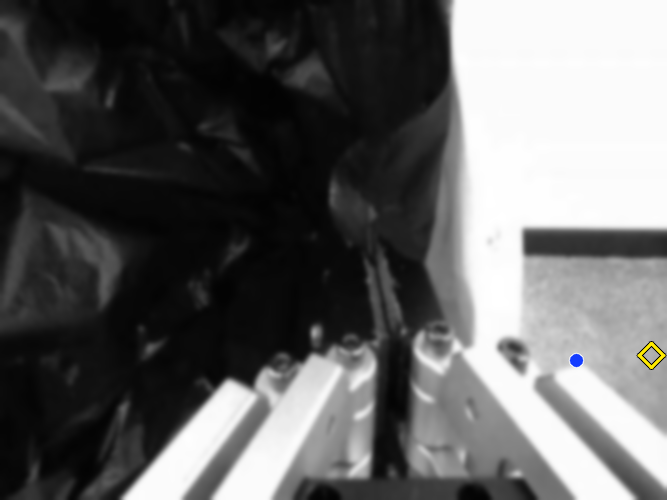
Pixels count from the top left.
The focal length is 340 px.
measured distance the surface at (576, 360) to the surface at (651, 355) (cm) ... 12.1
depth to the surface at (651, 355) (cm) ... 54.8
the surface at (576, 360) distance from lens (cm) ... 55.5
